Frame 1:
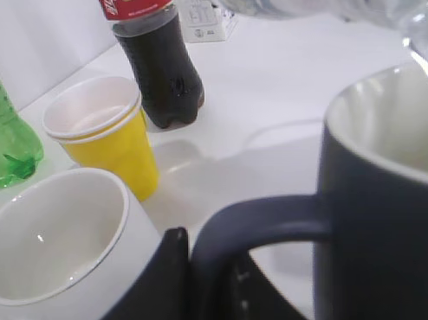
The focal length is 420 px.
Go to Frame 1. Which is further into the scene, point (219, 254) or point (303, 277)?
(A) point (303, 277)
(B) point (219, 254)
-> A
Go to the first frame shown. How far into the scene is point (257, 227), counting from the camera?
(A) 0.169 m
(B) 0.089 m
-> B
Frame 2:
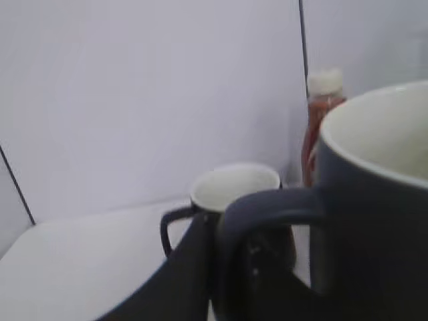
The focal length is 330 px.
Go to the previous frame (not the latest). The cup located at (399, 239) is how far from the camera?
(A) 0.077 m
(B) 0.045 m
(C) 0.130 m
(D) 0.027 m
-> A
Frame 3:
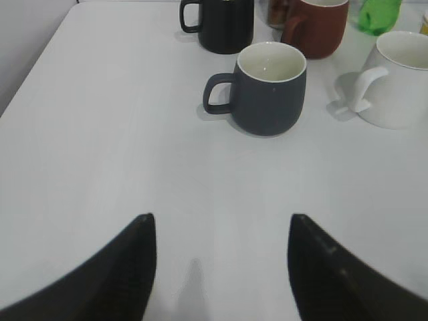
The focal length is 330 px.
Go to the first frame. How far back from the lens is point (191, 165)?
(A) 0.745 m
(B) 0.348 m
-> B
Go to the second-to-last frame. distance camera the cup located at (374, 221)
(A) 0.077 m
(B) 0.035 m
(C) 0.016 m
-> A
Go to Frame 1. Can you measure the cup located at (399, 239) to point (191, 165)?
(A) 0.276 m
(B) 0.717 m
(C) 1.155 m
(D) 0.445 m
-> A
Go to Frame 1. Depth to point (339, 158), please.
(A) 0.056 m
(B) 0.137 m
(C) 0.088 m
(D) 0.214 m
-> C
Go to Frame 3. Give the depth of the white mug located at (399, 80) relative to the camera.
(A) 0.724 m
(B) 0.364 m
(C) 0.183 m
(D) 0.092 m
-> B
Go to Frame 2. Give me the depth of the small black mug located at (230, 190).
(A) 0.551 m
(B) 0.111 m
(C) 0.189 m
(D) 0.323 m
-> D
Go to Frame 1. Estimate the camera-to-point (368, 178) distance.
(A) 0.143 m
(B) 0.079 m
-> B
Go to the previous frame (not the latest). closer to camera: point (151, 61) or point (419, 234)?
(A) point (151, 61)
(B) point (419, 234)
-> B
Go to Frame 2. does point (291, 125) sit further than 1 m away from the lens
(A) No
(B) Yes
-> A
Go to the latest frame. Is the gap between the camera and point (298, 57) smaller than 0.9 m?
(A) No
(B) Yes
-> B
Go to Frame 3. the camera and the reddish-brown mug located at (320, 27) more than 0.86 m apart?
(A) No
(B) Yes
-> A
